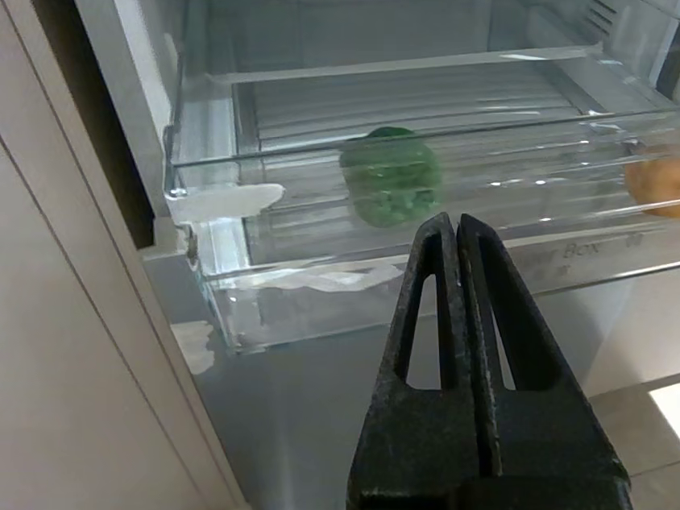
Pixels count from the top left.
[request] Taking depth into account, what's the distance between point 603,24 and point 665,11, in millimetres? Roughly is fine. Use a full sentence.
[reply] The straight-line distance between point 603,24 and point 665,11 is 87 millimeters.
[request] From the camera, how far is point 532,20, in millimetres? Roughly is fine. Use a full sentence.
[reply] From the viewpoint of this photo, point 532,20 is 539 millimeters away.
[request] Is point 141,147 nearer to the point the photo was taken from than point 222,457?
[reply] yes
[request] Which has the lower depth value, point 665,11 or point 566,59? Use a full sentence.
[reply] Depth-wise, of point 665,11 and point 566,59, the nearer is point 665,11.
